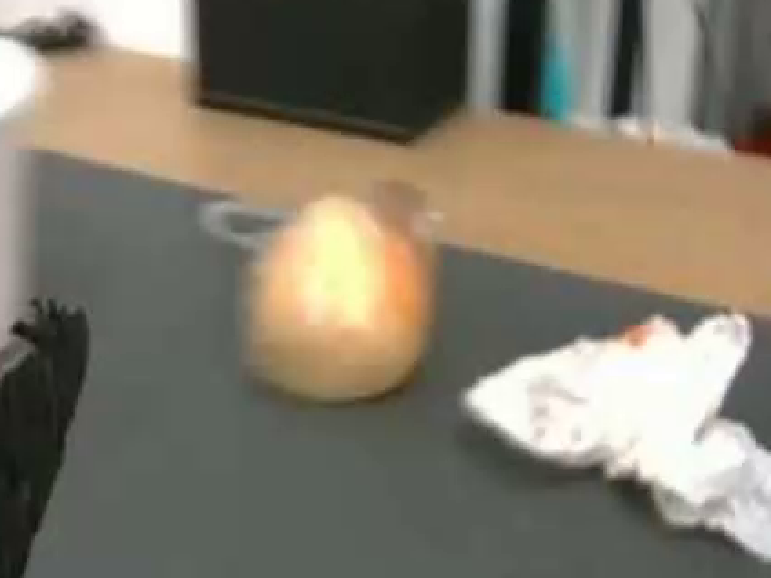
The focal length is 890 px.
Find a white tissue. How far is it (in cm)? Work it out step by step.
Position in the image: (624, 405)
Endpoints: (655, 502), (746, 319)
Size in pixels = √((746 - 655)² + (502 - 319)²) = 204 px
True size ≈ 7.2 cm
Depth = focal length × true size / size in pixels = 890 × 7.2 / 204 = 31.4 cm
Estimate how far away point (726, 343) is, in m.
0.331
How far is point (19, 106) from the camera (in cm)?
32.5
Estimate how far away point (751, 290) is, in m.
0.466
